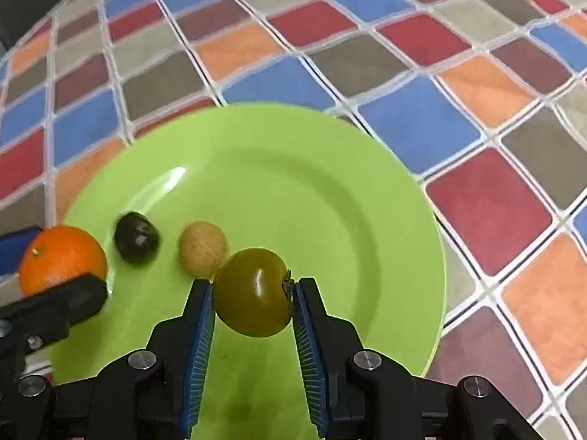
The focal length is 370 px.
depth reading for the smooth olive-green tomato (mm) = 113
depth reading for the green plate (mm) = 217
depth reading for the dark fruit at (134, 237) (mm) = 196
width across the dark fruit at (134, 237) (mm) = 28
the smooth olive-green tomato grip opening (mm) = 25
